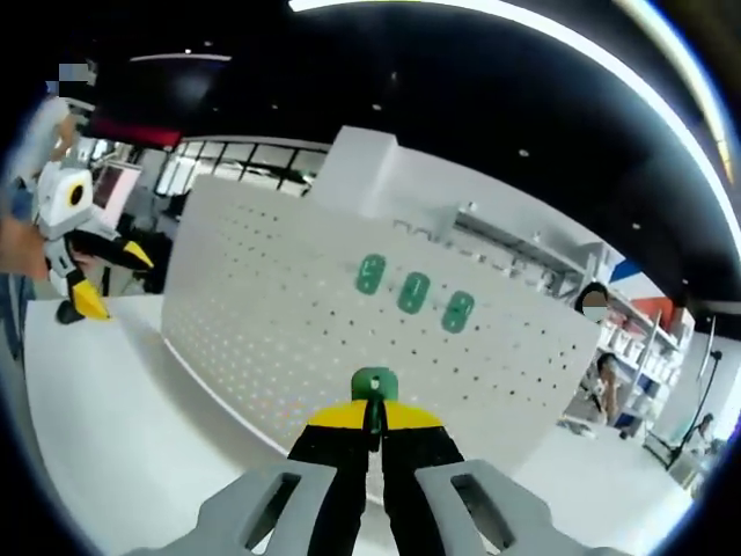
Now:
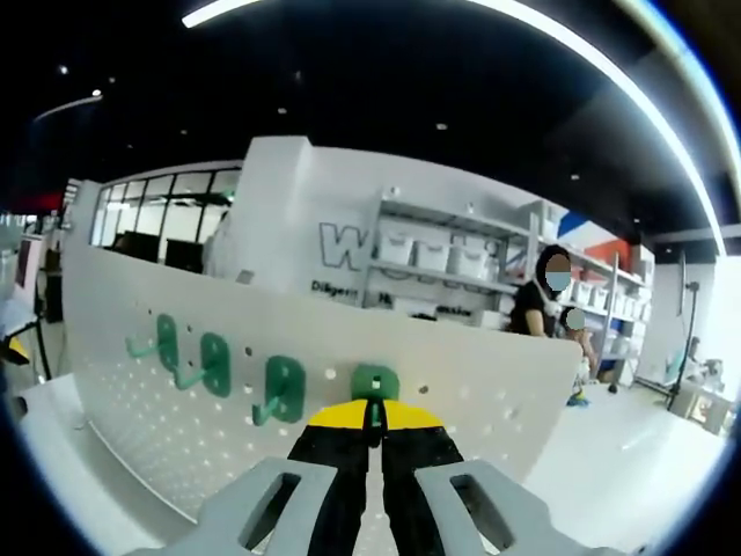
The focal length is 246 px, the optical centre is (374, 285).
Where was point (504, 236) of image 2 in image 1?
[561, 270]
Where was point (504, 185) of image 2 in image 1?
[570, 221]
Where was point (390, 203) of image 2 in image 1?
[466, 216]
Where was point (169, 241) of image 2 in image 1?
hidden
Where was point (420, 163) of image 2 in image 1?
[498, 184]
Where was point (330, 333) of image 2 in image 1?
[493, 283]
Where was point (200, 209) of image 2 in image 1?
[277, 182]
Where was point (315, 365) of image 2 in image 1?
[481, 298]
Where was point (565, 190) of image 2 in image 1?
[625, 237]
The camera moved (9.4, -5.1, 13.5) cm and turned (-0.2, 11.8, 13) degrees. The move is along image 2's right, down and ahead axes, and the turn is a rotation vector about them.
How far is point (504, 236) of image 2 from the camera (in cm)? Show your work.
In image 1: (561, 270)
Lens distortion: too large to triangulate
Depth ≈ 233.5 cm
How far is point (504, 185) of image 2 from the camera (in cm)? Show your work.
In image 1: (570, 221)
Lens distortion: too large to triangulate
Depth ≈ 247.3 cm
